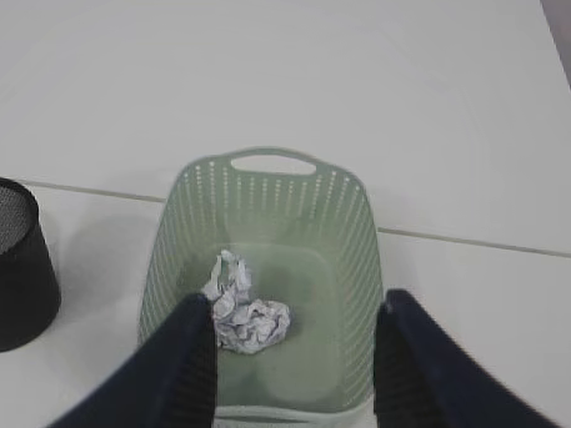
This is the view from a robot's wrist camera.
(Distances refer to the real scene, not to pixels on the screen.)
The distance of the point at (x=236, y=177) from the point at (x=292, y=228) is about 0.07 meters.
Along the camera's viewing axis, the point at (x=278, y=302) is 0.47 meters out.
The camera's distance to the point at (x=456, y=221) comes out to 0.58 meters.
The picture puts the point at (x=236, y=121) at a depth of 0.65 meters.
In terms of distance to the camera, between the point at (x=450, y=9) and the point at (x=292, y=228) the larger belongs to the point at (x=450, y=9).
